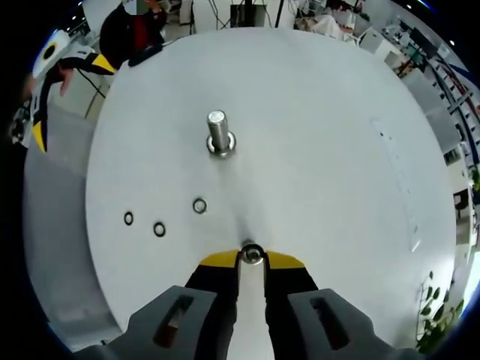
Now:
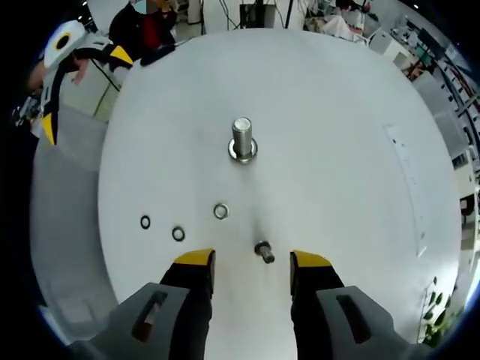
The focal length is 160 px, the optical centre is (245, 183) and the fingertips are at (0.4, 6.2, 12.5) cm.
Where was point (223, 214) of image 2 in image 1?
[202, 209]
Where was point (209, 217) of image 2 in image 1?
[189, 211]
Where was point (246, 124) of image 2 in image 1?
[220, 117]
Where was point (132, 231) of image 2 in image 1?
[116, 228]
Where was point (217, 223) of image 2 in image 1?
[196, 218]
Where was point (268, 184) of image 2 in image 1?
[247, 178]
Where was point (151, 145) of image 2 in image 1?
[135, 143]
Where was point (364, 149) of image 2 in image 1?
[350, 143]
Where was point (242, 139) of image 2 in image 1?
[218, 132]
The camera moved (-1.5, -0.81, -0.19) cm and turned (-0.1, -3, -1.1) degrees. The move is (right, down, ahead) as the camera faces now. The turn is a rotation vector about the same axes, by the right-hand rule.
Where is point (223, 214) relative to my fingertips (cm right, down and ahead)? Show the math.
Same point in image 1: (202, 209)
Lens distortion: small
Corrected for the turn = (202, 209) rotated by (0.1, 3, 1.1) degrees = (210, 208)
Parallax in x = 210 - 223 = -13 px
Pixels from centre = 210 - 245 = -35 px
Depth = (focal length · move right - pixels from centre · move ahead) / parallax = (160 · (-1.5) - (-35) · (-0.19)) / (-13) = (-240 - 6.65) / (-13) = -246.65 / (-13) = 19.0 cm
Right of the camera = (x - centre x) · depth / focal length = (223 - 245) · 19.0 / 160 = -2.6 cm
Down from the camera = (y - centre y) · depth / focal length = (214 - 183) · 19.0 / 160 = 3.7 cm
Offset = (right, down, depth) - fingertips = (-2.6, 3.7, 19.0) - (0.4, 6.2, 12.5) = (-3.0, -2.5, 6.5) cm
Would the fingertips close on that exact spot? no
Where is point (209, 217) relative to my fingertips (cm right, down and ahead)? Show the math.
Same point in image 1: (189, 211)
Lens distortion: too large to triangulate
Estimated depth ≈ 18.5 cm
Right of the camera ≈ -4.3 cm
Down from the camera ≈ 4.1 cm
Offset = (right, down, depth) - fingertips = (-4.3, 4.1, 18.5) - (0.4, 6.2, 12.5) = (-4.7, -2.1, 6.0) cm
Would the fingertips close on that exact spot? no
